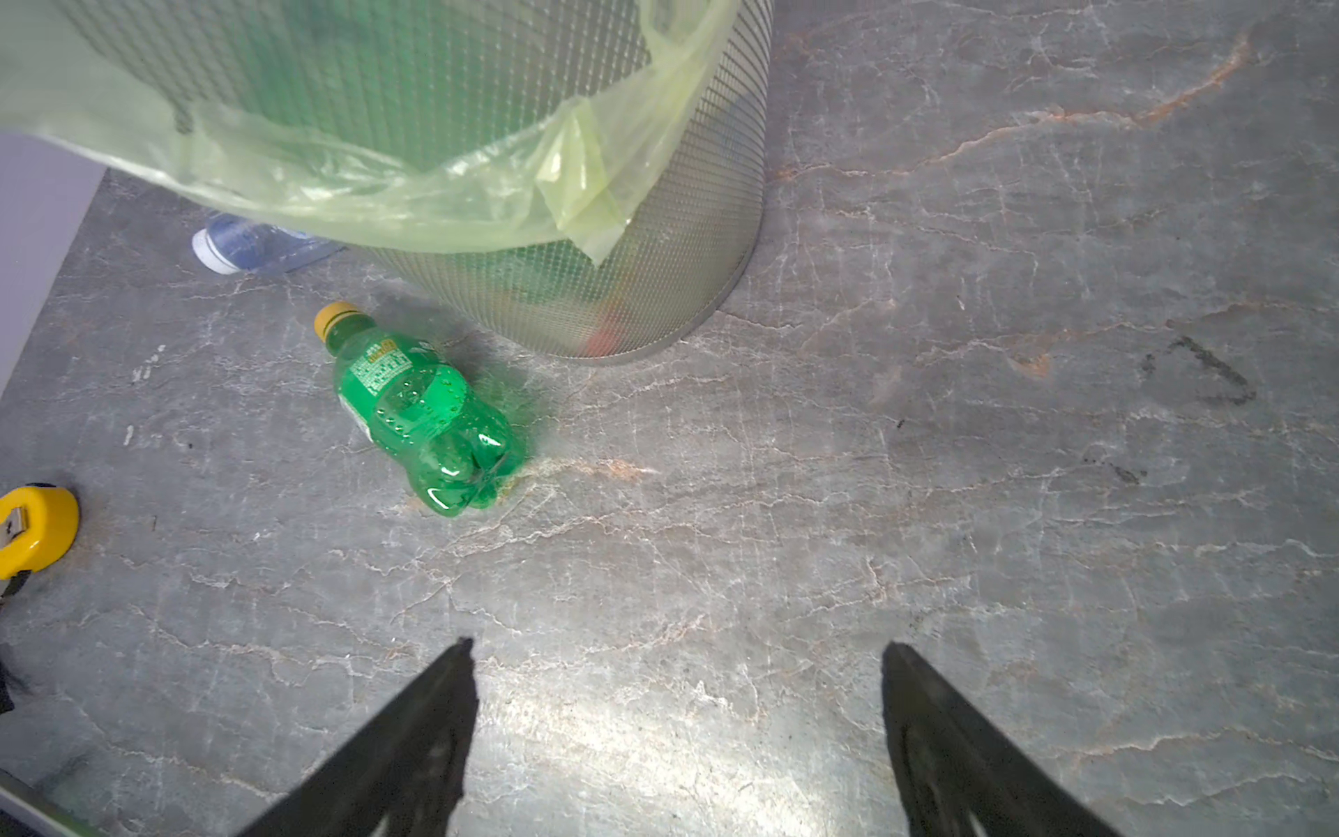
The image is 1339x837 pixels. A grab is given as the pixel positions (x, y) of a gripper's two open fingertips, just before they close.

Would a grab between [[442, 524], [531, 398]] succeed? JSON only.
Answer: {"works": false, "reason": "off_balance"}

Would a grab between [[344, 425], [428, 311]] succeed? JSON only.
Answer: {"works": true}

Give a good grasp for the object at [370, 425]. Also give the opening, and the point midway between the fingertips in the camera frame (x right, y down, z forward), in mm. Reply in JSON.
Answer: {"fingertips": [[363, 446], [464, 338]], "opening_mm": 89, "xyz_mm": [-165, -7, 295]}

